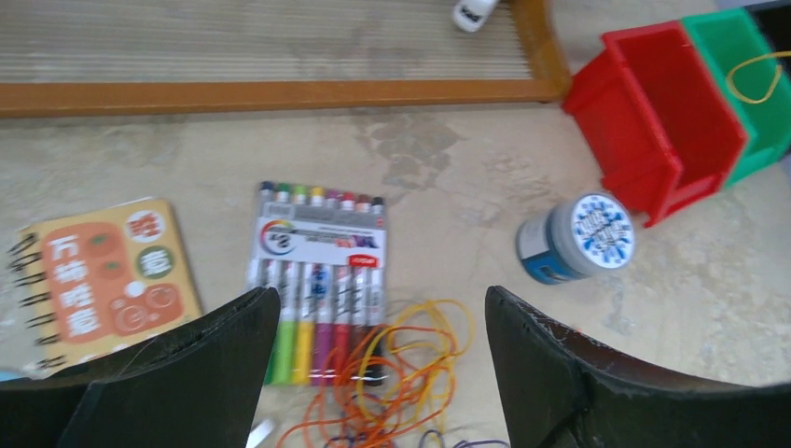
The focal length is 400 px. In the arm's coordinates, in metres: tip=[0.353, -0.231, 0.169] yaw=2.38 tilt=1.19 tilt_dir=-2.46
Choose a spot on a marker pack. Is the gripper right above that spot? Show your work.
Marker pack: at (322, 308)
Where the gripper would land: (325, 329)
Error right in the picture ≈ -0.004 m
Error up in the picture ≈ 0.014 m
Picture right, in the arm's axes = (cos(yaw), sin(yaw)) = (cos(2.38), sin(2.38)) = (-0.724, 0.690)
Picture up, in the arm's axes = (-sin(yaw), cos(yaw)) = (-0.690, -0.724)
Move = error right * picture right + error up * picture up = -0.004 * (-0.724, 0.690) + 0.014 * (-0.690, -0.724) = (-0.007, -0.013) m
Target = tip + move = (0.353, -0.231) + (-0.007, -0.013) = (0.346, -0.244) m
Length of the move = sqrt((-0.007)^2 + (-0.013)^2) = 0.015 m
Lined up (within 0.02 m)? 0.015 < 0.02, so yes
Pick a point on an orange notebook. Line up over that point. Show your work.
Orange notebook: at (103, 271)
Where the gripper would land: (325, 329)
Error right in the picture ≈ -0.139 m
Error up in the picture ≈ 0.029 m
Picture right, in the arm's axes = (cos(yaw), sin(yaw)) = (cos(2.38), sin(2.38)) = (-0.724, 0.690)
Picture up, in the arm's axes = (-sin(yaw), cos(yaw)) = (-0.690, -0.724)
Move = error right * picture right + error up * picture up = -0.139 * (-0.724, 0.690) + 0.029 * (-0.690, -0.724) = (0.081, -0.117) m
Target = tip + move = (0.353, -0.231) + (0.081, -0.117) = (0.434, -0.348) m
Length of the move = sqrt(0.081^2 + (-0.117)^2) = 0.142 m
Lined up before moving (within 0.02 m)? 0.142 >= 0.02, so no
